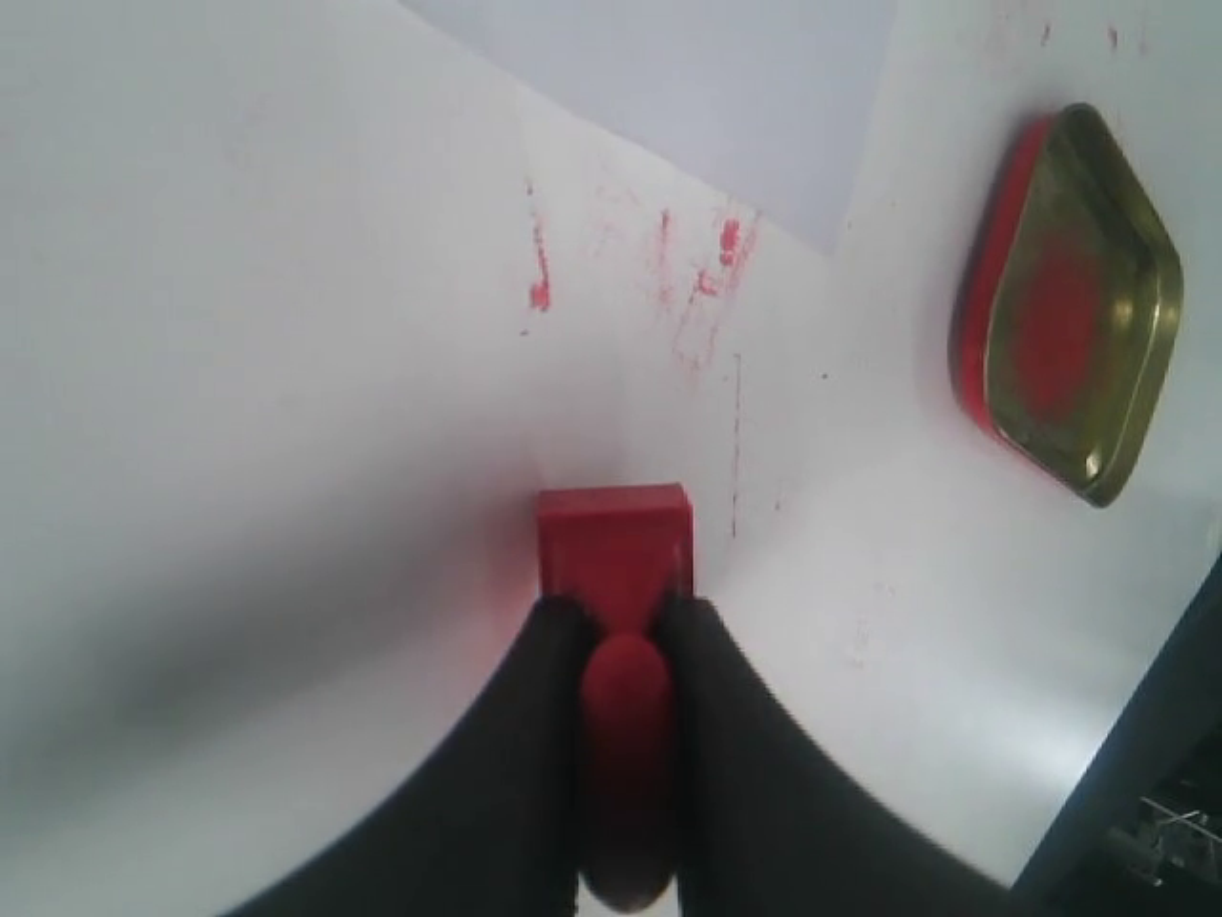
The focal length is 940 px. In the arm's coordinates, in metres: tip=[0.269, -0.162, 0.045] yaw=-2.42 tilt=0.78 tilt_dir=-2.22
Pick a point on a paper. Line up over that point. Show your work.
Paper: at (753, 94)
Going straight down, the gripper lands at: (496, 606)
Offset right in the image ≈ 0.055 m
Offset up in the image ≈ 0.076 m
Image right, in the arm's axes = (cos(yaw), sin(yaw)) = (cos(-2.42), sin(-2.42)) = (-0.751, -0.661)
Image up, in the arm's axes = (-sin(yaw), cos(yaw)) = (0.661, -0.751)
Move = offset right × image right + offset up × image up = 0.055 × (-0.751, -0.661) + 0.076 × (0.661, -0.751) = (0.009, -0.093) m
Goal = tip + move = (0.269, -0.162) + (0.009, -0.093) = (0.278, -0.255) m
Length of the move = √(0.009² + (-0.093)²) = 0.093 m
Lined up before moving (within 0.02 m)? 0.093 ≥ 0.02, so no
